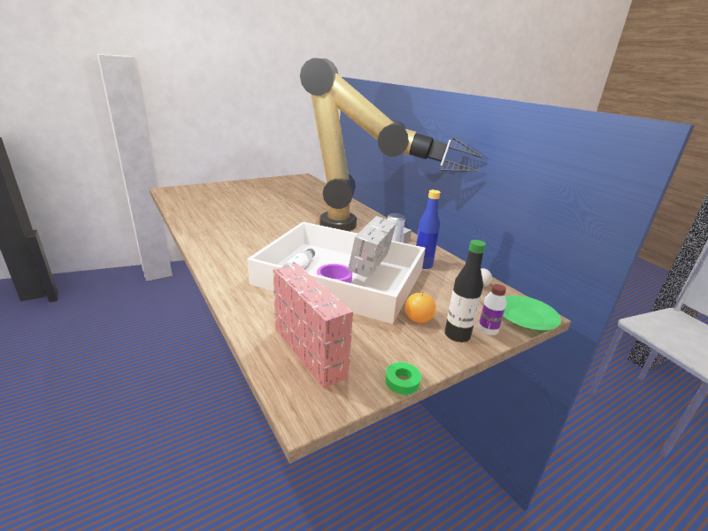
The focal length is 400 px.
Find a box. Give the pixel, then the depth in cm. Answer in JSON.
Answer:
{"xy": [312, 324], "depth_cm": 71.4}

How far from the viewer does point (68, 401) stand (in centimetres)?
183.8

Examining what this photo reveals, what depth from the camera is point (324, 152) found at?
1.31 m

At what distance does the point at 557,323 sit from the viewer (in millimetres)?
945

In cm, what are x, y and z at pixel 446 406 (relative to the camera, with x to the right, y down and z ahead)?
(41.7, 63.6, 178.6)

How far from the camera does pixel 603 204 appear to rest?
104.7cm

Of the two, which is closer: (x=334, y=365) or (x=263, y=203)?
(x=334, y=365)

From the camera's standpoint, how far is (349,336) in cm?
71.9

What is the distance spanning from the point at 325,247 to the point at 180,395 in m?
1.20

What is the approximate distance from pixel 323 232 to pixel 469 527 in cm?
119.4

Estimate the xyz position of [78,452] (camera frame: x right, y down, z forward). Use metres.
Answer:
(-1.121, 0.761, 1.612)

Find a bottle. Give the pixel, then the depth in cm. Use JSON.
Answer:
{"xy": [465, 296], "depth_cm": 83.4}

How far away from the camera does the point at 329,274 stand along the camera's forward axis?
108.3cm

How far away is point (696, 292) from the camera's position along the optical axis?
1.91m

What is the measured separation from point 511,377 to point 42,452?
73.51 inches

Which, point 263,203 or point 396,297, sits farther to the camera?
point 263,203

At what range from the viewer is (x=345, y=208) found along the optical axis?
1.40 meters

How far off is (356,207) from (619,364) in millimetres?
1868

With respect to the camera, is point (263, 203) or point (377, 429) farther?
point (377, 429)
